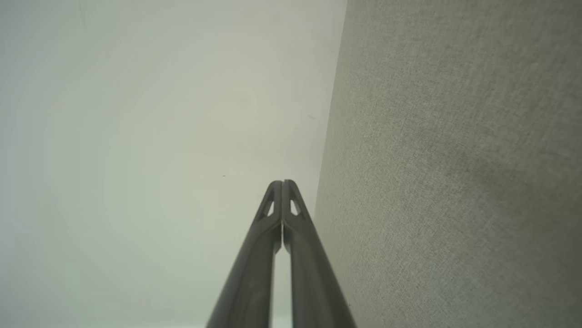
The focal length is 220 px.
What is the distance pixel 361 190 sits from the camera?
0.278 m

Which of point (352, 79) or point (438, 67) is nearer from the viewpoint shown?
point (438, 67)

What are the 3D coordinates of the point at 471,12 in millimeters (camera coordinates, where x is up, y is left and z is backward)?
(105, -113, -132)

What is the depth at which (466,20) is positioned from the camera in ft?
0.446

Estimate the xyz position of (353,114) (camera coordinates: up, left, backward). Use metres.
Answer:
(0.092, -0.086, -0.309)

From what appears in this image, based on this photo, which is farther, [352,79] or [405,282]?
[352,79]

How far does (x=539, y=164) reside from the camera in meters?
0.100

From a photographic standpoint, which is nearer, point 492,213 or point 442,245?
point 492,213

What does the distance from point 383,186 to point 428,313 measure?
114 millimetres

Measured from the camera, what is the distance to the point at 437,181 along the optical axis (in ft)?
0.521

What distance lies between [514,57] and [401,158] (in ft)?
0.336

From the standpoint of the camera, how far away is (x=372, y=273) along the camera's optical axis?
0.244m

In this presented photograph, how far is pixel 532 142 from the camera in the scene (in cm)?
10.3

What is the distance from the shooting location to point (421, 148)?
0.175 metres

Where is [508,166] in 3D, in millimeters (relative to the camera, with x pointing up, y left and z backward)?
(8, -115, -114)

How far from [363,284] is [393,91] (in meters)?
0.216

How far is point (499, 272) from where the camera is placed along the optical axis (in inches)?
4.64

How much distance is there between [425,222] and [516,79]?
10.5 centimetres

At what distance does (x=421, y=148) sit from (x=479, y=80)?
0.191ft

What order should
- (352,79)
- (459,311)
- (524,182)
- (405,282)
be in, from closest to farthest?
(524,182), (459,311), (405,282), (352,79)

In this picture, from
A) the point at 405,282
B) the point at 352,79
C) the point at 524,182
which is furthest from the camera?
the point at 352,79

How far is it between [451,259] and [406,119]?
0.383ft

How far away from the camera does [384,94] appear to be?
0.230 meters
